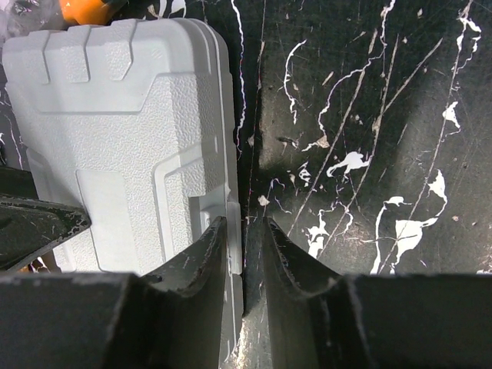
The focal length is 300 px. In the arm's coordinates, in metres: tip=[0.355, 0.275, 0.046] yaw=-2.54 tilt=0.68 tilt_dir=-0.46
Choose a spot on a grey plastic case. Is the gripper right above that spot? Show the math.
Grey plastic case: pixel (121, 104)
Going straight down, the gripper lands at: (267, 204)
Error right in the picture ≈ -0.051 m
Error up in the picture ≈ 0.060 m
Picture right, in the arm's axes = (cos(yaw), sin(yaw)) = (cos(-2.54), sin(-2.54)) = (-0.824, -0.566)
Picture up, in the arm's axes = (-sin(yaw), cos(yaw)) = (0.566, -0.824)
Move = error right × picture right + error up × picture up = -0.051 × (-0.824, -0.566) + 0.060 × (0.566, -0.824) = (0.076, -0.021) m
Target = tip + move = (0.355, 0.275) + (0.076, -0.021) = (0.431, 0.254) m
Distance to move = √(0.076² + (-0.021)²) = 0.079 m
Lined up (within 0.02 m)? 0.079 ≥ 0.02, so no
